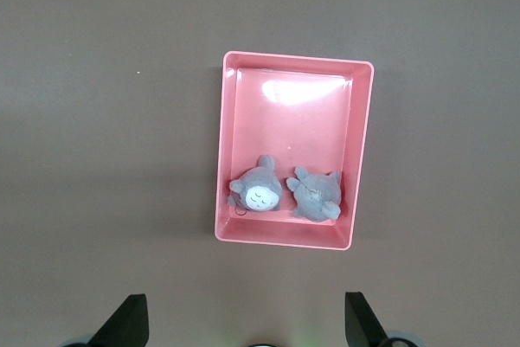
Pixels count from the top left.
The plush toy @ x=258, y=190 appears at a camera distance of 601 millimeters.
